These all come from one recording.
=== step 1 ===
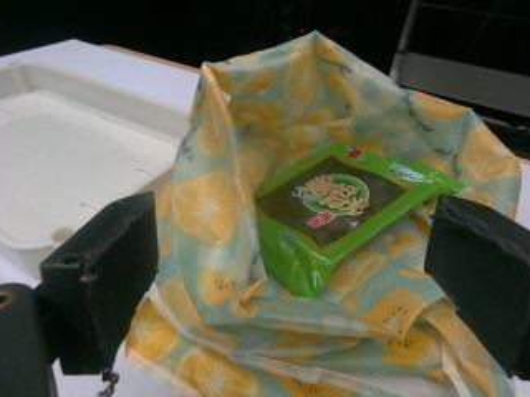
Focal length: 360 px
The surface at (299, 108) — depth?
About 0.295 meters

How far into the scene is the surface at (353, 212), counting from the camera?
About 0.263 meters

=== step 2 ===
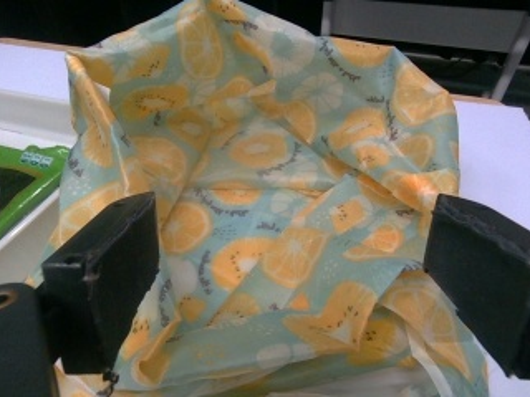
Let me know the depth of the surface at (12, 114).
About 0.347 meters

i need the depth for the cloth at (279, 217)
About 0.255 meters

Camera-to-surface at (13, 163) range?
About 0.273 meters

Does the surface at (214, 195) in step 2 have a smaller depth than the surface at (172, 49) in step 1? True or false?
True

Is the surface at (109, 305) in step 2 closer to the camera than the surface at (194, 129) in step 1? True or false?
True

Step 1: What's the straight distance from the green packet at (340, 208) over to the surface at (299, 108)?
About 0.090 meters

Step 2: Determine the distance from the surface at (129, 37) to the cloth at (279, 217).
About 0.145 meters

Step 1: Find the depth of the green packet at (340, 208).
About 0.268 meters

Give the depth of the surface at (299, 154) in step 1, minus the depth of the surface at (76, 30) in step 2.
-1.135 meters

